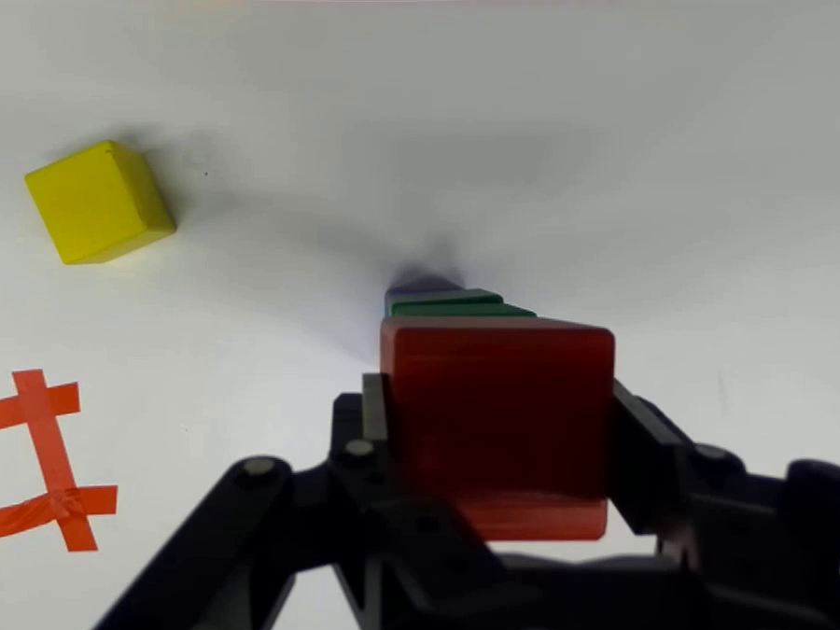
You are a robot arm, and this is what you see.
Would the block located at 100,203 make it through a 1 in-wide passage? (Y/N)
N

